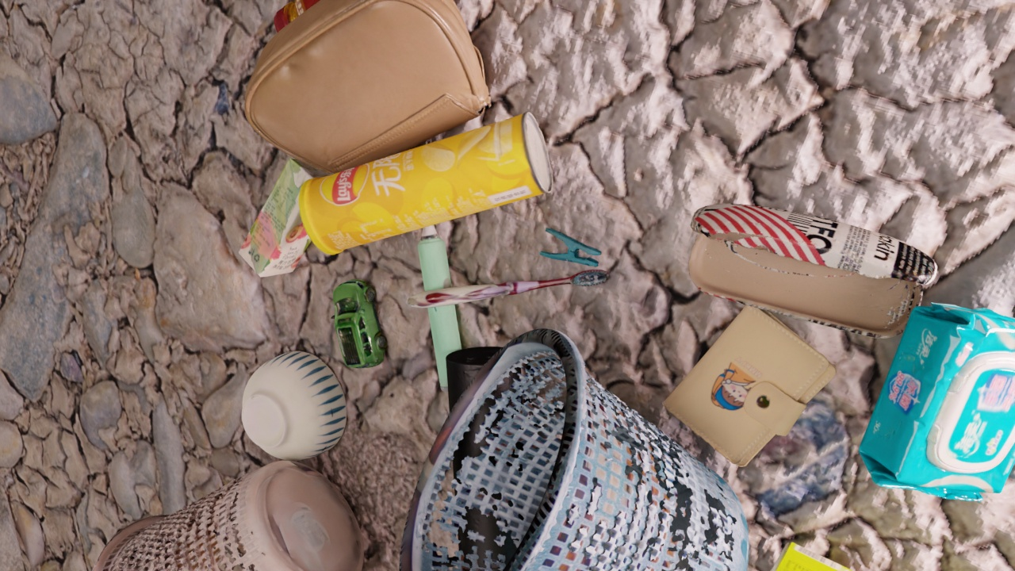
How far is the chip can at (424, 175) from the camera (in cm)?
62.9
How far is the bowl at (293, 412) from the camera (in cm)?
76.9
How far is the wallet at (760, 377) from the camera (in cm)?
57.5
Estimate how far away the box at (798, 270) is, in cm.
52.8
